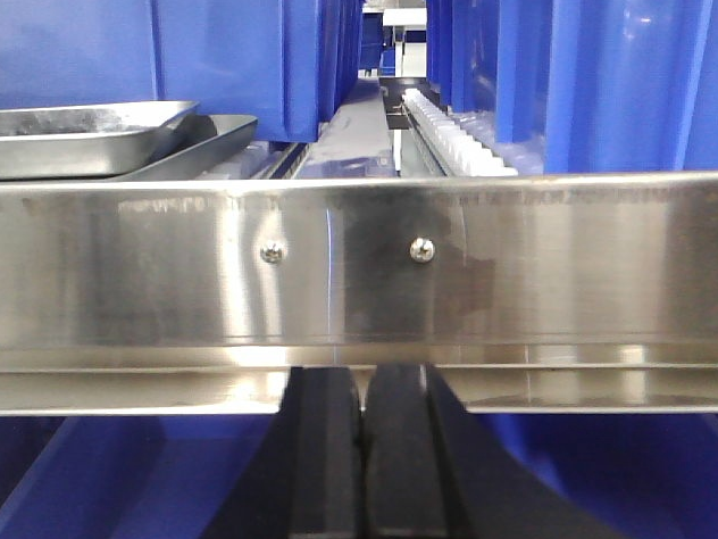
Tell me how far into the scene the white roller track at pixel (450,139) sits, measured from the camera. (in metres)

That's 0.462 metres.

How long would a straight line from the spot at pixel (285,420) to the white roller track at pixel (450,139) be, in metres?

Estimated: 0.401 metres.

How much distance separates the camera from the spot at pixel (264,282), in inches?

The spot at pixel (264,282) sits about 8.5 inches away.

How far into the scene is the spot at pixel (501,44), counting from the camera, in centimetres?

Looks like 29.7 centimetres.

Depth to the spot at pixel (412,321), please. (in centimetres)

The depth is 21.9 centimetres.

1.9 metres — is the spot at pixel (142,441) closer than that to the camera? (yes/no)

Yes.

